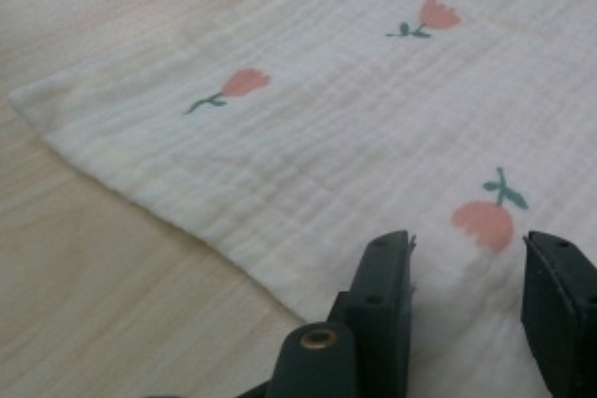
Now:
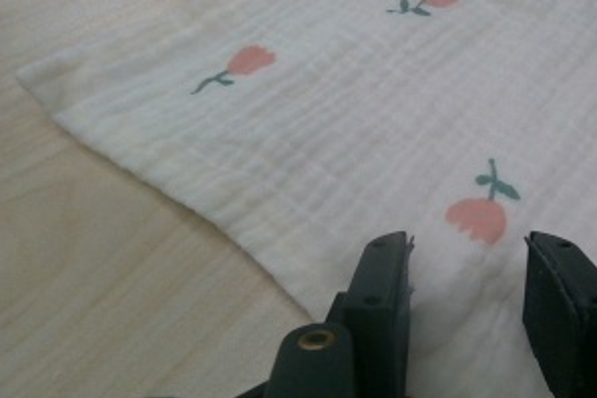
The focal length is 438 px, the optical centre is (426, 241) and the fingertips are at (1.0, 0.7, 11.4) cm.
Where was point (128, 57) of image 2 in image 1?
[122, 79]
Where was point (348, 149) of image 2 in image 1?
[344, 164]
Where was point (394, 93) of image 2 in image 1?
[394, 113]
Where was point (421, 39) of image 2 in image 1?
[421, 59]
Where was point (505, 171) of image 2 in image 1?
[513, 180]
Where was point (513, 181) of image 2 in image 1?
[522, 190]
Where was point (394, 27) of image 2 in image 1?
[394, 49]
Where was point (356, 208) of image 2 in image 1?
[352, 219]
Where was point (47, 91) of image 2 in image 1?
[38, 113]
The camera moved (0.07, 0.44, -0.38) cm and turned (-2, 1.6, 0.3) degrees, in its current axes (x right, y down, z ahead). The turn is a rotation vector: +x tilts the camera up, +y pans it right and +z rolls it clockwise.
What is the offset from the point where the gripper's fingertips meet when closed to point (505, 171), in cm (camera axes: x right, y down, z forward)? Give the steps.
In image 1: (513, 180)
Lens distortion: small
Corrected for the turn = (513, 180) rotated by (2, -1.6, -0.3) degrees = (500, 164)
Parallax in y = 164 − 171 = -7 px, too small to triangulate
Depth ≈ 14.3 cm
Right of the camera = (x − centre x) × depth / focal length = (505 − 426) × 14.3 / 438 = 2.6 cm
Down from the camera = (y − centre y) × depth / focal length = (171 − 241) × 14.3 / 438 = -2.3 cm
From the fingertips = (right, down, depth) − fingertips = (2.6, -2.3, 14.3) − (1.0, 0.7, 11.4) = (1.6, -3.0, 2.9) cm
Is that point where the fingertips would close? no
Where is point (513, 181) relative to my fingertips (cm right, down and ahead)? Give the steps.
In image 1: (522, 190)
Lens distortion: small
Corrected for the turn = (522, 190) rotated by (2, -1.6, -0.3) degrees = (509, 174)
Parallax in y = 174 − 181 = -7 px, too small to triangulate
Depth ≈ 14.2 cm
Right of the camera = (x − centre x) × depth / focal length = (513 − 426) × 14.2 / 438 = 2.8 cm
Down from the camera = (y − centre y) × depth / focal length = (181 − 241) × 14.2 / 438 = -1.9 cm
From the fingertips = (right, down, depth) − fingertips = (2.8, -1.9, 14.2) − (1.0, 0.7, 11.4) = (1.8, -2.6, 2.8) cm
Is that point where the fingertips would close? no
